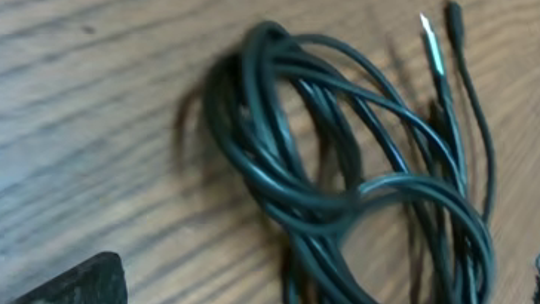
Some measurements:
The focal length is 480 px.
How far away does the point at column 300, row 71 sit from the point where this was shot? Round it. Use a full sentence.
Looking through the camera, the point at column 300, row 71 is about 0.18 metres away.

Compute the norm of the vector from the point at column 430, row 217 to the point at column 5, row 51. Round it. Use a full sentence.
The segment joining the point at column 430, row 217 and the point at column 5, row 51 has a length of 0.16 metres.

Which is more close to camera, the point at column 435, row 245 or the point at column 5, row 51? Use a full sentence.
Of the point at column 435, row 245 and the point at column 5, row 51, the lower depth value goes to the point at column 5, row 51.

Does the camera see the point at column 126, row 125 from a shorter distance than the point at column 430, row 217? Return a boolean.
true

